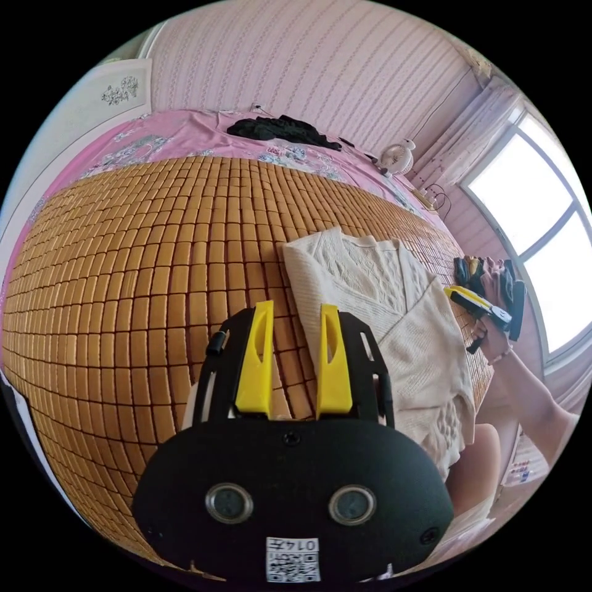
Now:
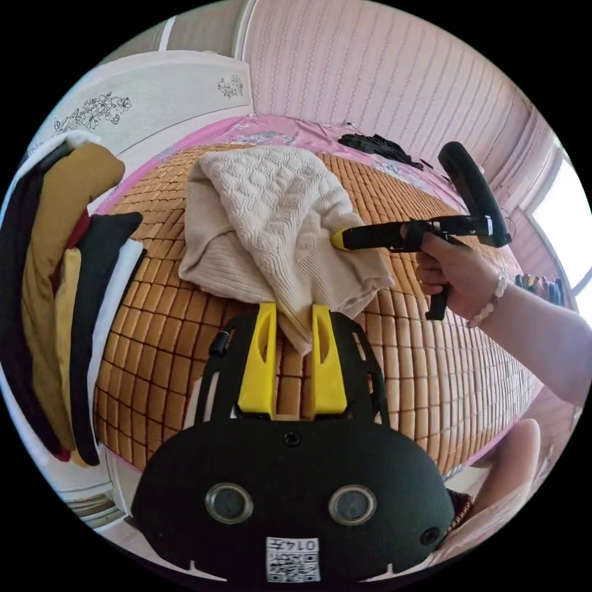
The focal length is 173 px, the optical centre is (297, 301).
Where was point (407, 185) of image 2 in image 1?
[310, 176]
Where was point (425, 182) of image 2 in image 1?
[339, 166]
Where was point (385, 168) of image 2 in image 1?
[282, 157]
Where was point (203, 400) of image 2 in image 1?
on the gripper
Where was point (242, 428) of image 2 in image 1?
on the gripper
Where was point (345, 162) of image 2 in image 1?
[213, 164]
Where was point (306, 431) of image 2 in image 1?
on the gripper
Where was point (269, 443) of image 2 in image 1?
on the gripper
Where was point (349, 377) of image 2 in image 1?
on the gripper
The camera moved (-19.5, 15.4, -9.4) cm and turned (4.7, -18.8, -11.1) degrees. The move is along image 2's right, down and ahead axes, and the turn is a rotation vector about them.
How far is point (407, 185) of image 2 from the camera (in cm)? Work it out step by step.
Same point in image 1: (310, 176)
Lens distortion: too large to triangulate
Estimated depth ~ 51.9 cm
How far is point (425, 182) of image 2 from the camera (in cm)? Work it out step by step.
Same point in image 1: (339, 166)
Lens distortion: too large to triangulate
Estimated depth ~ 63.4 cm
